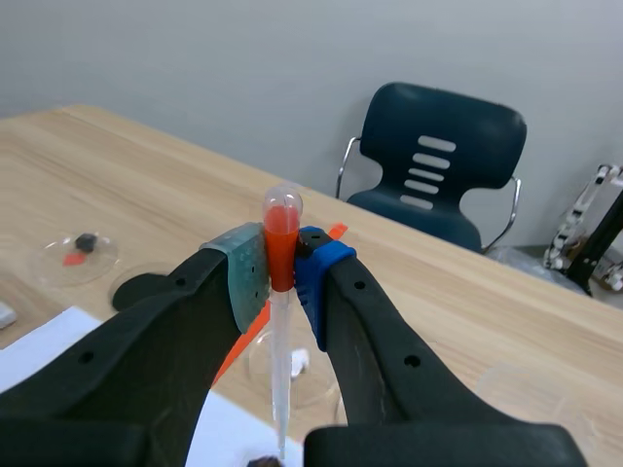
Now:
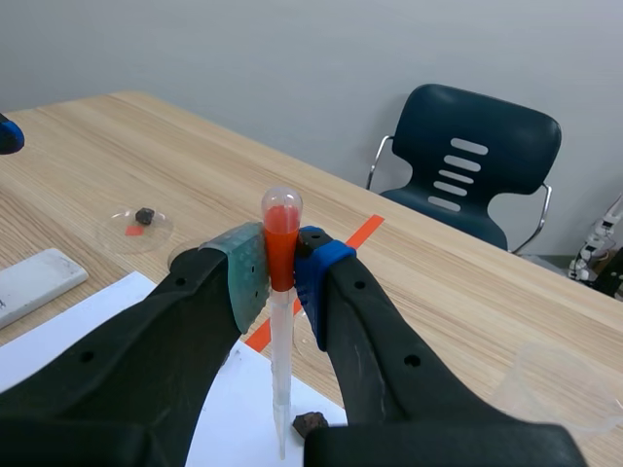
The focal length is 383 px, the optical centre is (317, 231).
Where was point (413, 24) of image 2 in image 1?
[372, 23]
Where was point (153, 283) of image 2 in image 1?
[93, 317]
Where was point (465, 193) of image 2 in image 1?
[437, 190]
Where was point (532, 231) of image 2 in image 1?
[504, 225]
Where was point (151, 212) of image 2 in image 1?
[92, 238]
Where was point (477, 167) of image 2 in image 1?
[446, 164]
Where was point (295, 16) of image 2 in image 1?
[251, 18]
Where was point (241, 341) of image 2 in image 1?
hidden
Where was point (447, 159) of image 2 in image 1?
[416, 157]
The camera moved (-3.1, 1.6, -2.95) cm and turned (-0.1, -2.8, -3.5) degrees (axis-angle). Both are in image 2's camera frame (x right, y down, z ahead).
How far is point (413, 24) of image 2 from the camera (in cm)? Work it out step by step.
In image 1: (372, 23)
Lens distortion: small
With the camera's turn undone = (372, 23) rotated by (0.1, 2.8, 3.5) degrees = (404, 25)
Parallax in x = 404 - 413 = -9 px, too small to triangulate
Depth by eye ~ 107.5 cm
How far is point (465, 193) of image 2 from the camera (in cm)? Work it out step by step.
In image 1: (437, 190)
Lens distortion: small
With the camera's turn undone = (437, 190) rotated by (0.1, 2.8, 3.5) degrees = (460, 197)
Parallax in x = 460 - 465 = -5 px, too small to triangulate
Depth by eye ~ 124.5 cm
